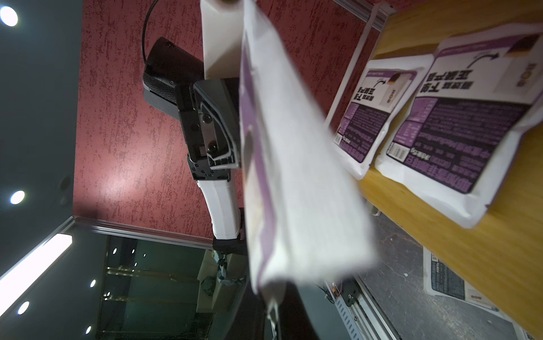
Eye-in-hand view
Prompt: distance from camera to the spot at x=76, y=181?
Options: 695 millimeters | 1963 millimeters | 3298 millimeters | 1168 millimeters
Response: 695 millimeters

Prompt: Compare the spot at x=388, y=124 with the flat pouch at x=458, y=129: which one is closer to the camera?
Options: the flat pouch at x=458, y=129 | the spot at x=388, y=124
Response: the flat pouch at x=458, y=129

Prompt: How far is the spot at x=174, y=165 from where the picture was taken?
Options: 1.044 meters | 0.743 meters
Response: 0.743 meters

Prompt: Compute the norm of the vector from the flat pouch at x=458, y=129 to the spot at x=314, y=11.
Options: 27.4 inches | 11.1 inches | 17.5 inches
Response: 27.4 inches

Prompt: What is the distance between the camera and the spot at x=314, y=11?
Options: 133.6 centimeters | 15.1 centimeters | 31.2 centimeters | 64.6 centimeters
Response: 64.6 centimeters

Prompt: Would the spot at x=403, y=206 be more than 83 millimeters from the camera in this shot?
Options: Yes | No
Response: Yes

